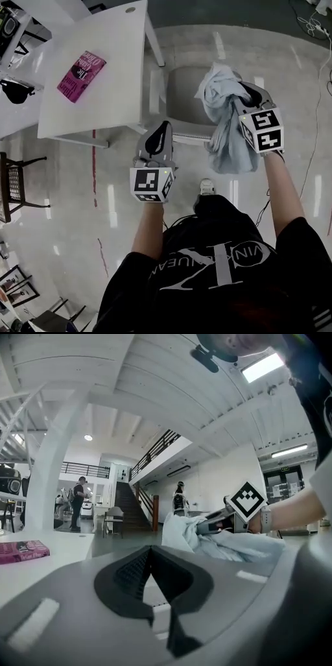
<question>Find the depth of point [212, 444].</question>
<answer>2.48 metres</answer>
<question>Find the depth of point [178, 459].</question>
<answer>3.57 metres</answer>
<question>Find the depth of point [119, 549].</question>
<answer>1.67 metres</answer>
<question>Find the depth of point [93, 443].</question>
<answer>5.41 metres</answer>
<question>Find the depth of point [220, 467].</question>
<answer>3.03 metres</answer>
